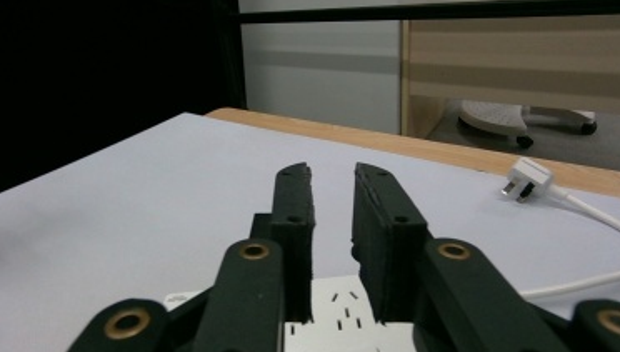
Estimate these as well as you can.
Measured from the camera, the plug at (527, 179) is 14.0 inches away.
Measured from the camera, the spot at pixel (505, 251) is 12.3 inches away.
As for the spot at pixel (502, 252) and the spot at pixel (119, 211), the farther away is the spot at pixel (119, 211).
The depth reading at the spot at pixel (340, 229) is 14.2 inches.
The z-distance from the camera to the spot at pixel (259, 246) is 2.8 inches.
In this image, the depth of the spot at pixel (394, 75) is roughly 59.3 inches.
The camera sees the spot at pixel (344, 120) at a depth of 68.2 inches.
